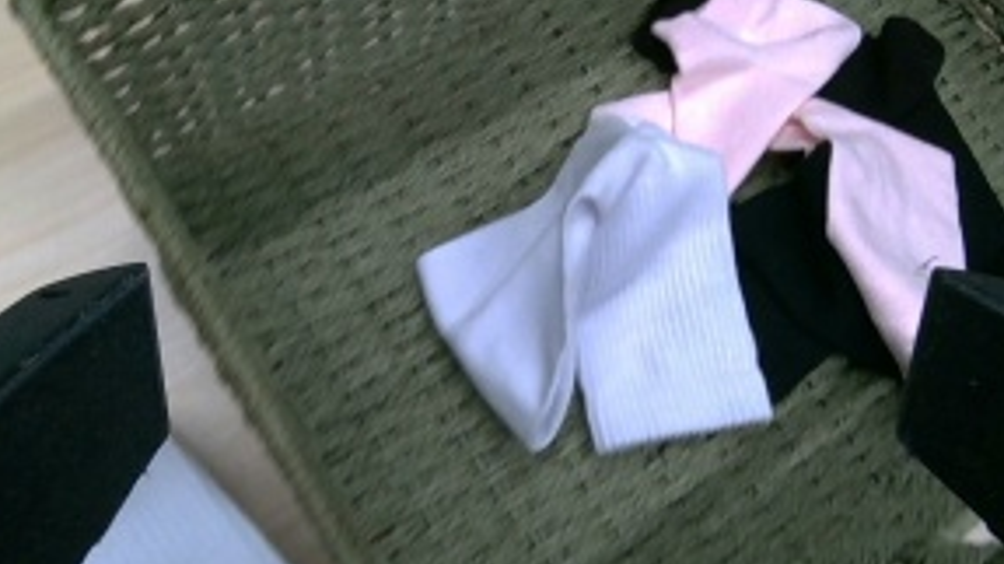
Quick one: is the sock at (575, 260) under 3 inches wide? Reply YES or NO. NO
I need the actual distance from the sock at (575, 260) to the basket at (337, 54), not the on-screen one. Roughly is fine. Estimated: 5 inches.
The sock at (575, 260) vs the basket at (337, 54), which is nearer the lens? It's the sock.
